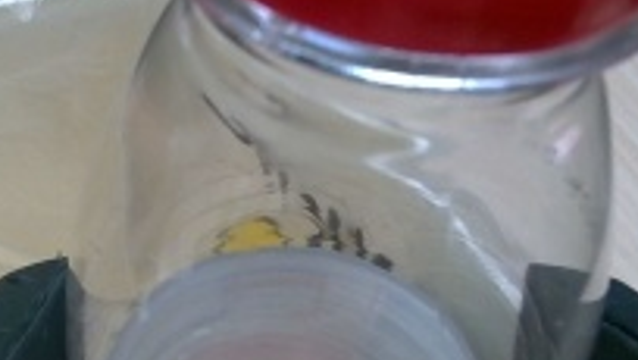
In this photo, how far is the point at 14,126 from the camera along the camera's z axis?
16.5cm

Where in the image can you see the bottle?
(345,195)

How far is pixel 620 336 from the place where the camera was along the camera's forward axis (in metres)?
0.08

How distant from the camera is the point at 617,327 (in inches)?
3.21

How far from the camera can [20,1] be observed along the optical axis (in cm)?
14.7

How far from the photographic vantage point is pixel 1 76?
15.4 centimetres

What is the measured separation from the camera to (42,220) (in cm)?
19.7

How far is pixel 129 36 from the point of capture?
166mm

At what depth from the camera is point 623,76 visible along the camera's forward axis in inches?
15.65
